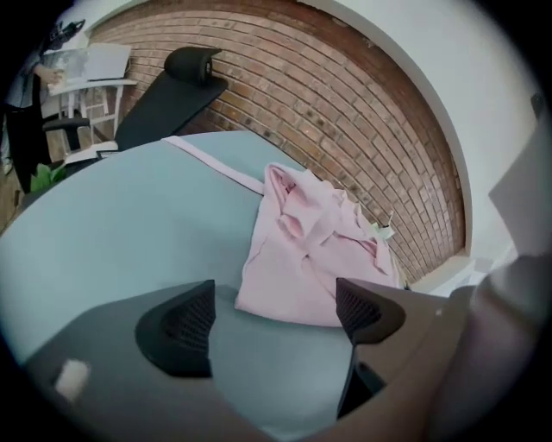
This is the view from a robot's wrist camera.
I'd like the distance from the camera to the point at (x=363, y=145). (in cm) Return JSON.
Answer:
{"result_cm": 47.9}
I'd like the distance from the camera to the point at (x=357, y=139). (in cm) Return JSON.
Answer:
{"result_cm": 47.1}
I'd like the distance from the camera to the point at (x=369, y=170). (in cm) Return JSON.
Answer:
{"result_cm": 53.3}
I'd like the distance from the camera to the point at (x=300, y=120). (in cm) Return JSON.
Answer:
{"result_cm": 48.0}
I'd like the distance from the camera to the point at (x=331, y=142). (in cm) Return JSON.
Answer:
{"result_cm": 50.8}
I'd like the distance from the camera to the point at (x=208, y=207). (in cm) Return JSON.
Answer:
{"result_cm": 14.7}
